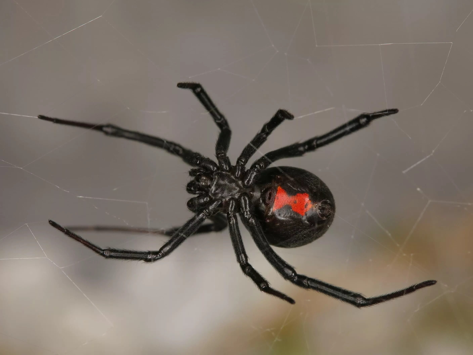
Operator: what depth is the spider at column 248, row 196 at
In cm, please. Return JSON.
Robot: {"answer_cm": 4.6}
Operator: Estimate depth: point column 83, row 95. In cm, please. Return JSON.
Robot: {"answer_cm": 5.7}
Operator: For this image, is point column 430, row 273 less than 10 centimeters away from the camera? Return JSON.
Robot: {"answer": true}
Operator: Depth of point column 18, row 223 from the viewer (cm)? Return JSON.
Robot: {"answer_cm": 4.9}
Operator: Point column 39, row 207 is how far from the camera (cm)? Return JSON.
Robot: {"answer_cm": 5.4}
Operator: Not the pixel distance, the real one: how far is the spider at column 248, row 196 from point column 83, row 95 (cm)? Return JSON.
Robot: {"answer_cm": 2.4}
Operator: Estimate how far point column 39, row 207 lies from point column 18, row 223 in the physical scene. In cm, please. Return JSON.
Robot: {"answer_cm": 0.5}
